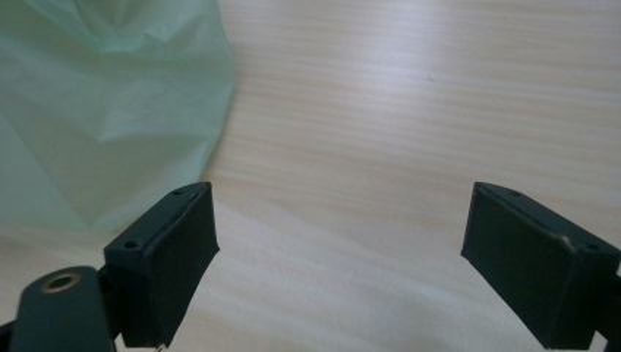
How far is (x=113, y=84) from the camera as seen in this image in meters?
0.227

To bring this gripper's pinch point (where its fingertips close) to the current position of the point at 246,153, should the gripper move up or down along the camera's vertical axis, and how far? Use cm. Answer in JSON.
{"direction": "up", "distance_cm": 2.0}

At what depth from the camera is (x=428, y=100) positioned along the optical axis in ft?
0.672

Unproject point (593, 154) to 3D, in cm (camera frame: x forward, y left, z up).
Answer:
(17.0, -15.3, 1.1)

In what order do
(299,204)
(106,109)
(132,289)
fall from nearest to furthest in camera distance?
1. (132,289)
2. (299,204)
3. (106,109)

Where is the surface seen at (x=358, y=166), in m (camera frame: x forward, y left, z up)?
(0.181, -0.027, 0.005)

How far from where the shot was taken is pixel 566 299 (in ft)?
0.214

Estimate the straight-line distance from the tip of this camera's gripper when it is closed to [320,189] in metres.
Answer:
0.063

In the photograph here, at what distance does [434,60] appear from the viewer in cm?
22.7

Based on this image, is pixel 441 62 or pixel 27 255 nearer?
pixel 27 255

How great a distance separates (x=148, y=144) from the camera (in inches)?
7.95

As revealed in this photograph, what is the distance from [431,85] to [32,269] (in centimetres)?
25.7

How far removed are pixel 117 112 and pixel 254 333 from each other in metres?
0.172

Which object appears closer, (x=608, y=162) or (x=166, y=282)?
(x=166, y=282)

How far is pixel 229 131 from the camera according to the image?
0.208 meters

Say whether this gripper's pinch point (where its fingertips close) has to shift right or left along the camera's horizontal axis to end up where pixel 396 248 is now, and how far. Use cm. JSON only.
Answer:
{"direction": "right", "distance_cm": 3.2}

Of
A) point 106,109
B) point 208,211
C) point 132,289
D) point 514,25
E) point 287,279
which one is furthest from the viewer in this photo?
point 514,25

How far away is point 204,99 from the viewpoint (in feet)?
0.735

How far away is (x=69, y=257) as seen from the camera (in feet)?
0.551

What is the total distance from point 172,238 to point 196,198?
0.016m

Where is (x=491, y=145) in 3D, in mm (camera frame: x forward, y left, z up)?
(180, -103, 17)

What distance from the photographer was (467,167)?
0.173 meters

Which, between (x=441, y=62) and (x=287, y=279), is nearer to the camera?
(x=287, y=279)

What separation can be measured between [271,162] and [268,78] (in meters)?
0.078

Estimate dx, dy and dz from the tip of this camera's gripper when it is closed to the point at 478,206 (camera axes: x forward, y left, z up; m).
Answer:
(-0.022, -0.039, -0.002)

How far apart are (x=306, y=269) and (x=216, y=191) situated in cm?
7.0
